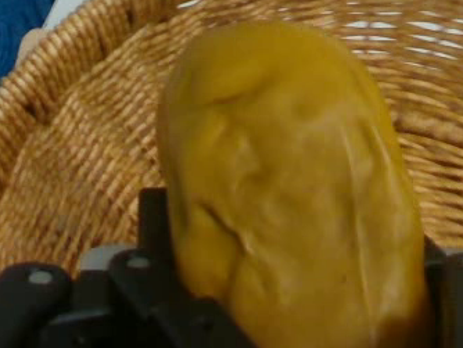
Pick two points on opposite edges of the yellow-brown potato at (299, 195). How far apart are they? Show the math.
Physical size ≈ 4.1 cm
Endpoints: (169, 216), (411, 178)
Apparent size = sqrt((411 - 169)^2 + (216 - 178)^2) = 245 px
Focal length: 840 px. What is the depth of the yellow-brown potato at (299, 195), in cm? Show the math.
Depth = focal length * physical size / apparent size = 840 * 4.1 / 245 = 14.1 cm
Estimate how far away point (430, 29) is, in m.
0.274
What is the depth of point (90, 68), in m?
0.255
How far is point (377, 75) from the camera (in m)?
0.283
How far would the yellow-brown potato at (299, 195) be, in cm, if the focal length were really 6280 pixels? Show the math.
Depth = focal length * physical size / apparent size = 6280 * 4.1 / 245 = 105.1 cm
